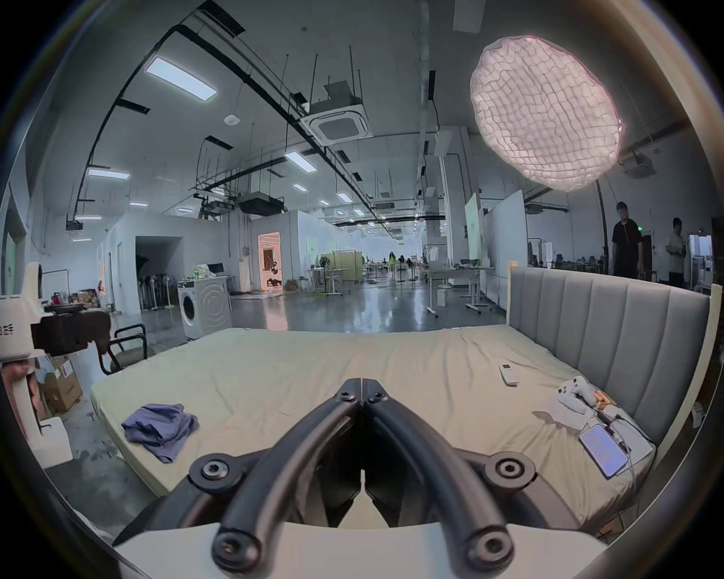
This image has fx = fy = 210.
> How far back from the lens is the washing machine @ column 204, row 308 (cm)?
I'd estimate 230.4cm.
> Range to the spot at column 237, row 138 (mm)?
About 4619mm.
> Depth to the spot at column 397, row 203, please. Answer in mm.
It's 7548mm away.
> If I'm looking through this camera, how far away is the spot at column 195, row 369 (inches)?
28.8in, roughly.
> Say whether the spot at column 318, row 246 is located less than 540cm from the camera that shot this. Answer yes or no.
no
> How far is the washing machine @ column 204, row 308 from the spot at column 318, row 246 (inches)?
228.4in or so.
